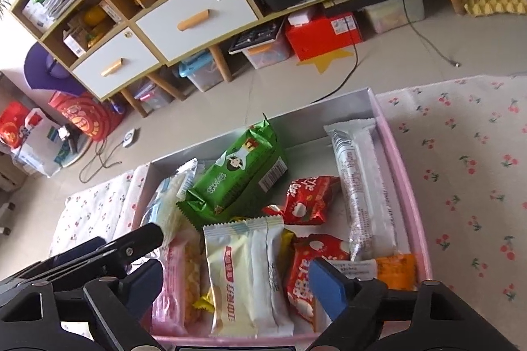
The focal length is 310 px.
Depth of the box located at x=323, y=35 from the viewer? 83.5 cm
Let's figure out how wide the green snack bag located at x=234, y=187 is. 5.3 cm
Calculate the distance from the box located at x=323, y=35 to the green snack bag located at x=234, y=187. 79.7 cm
